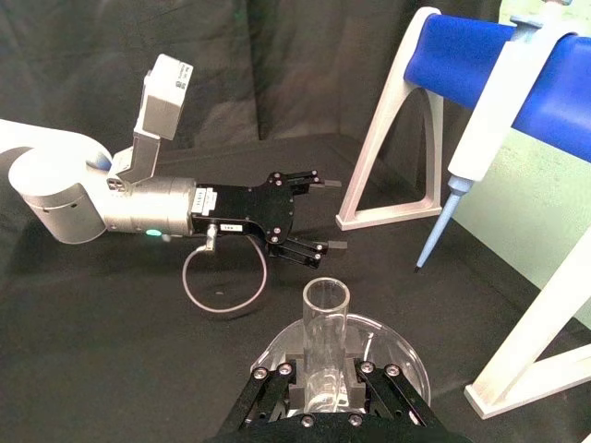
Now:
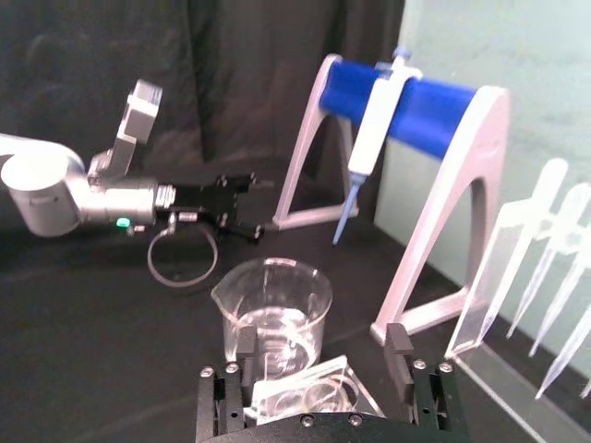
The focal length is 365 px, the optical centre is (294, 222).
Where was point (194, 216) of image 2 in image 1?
[239, 228]
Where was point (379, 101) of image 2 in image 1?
[509, 75]
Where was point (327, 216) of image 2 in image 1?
[403, 215]
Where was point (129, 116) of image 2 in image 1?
[147, 106]
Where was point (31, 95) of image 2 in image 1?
[74, 67]
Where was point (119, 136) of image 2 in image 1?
[138, 131]
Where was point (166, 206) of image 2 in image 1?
[205, 214]
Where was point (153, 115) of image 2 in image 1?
[179, 102]
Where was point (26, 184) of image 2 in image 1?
[36, 188]
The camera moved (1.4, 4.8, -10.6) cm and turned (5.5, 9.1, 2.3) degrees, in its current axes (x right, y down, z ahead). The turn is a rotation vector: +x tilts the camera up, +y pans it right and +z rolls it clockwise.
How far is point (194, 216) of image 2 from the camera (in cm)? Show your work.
In image 1: (239, 228)
Lens distortion: small
Without the rotation = (239, 228) rotated by (-5.5, -9.1, -2.3) degrees = (178, 268)
Shift in y = 268 - 216 = 52 px
Pixels from centre = 268 - 222 = 46 px
Depth = (focal length × move down - pixels from centre × move ahead) / shift = (365 × 4.8 - 46 × (-10.6)) / 52 = (1752 - (-487.6)) / 52 = 2239.6 / 52 = 43.1 cm
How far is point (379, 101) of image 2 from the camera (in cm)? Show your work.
In image 1: (509, 75)
Lens distortion: small
Without the rotation = (509, 75) rotated by (-5.5, -9.1, -2.3) degrees = (427, 117)
Shift in x = 427 - 379 = 48 px
Pixels from centre = 427 - 294 = 133 px
Depth = (focal length × move right - pixels from centre × move ahead) / shift = (365 × 1.4 - 133 × (-10.6)) / 48 = (511 - (-1409.8)) / 48 = 1920.8 / 48 = 40.0 cm
